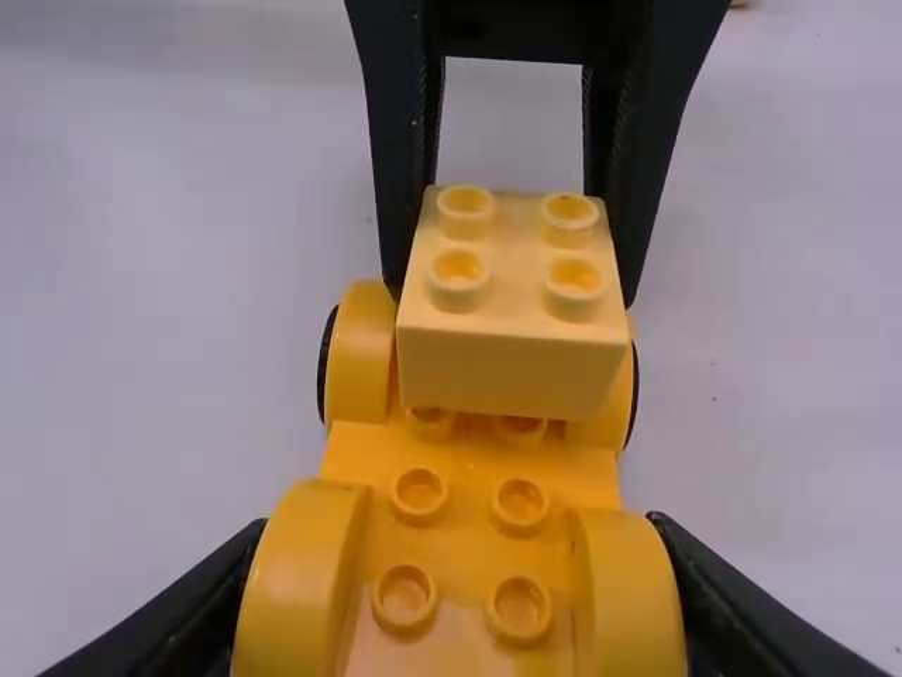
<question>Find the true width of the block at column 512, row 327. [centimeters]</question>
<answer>3.2 cm</answer>
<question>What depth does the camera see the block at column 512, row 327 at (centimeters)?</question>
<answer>7.8 cm</answer>
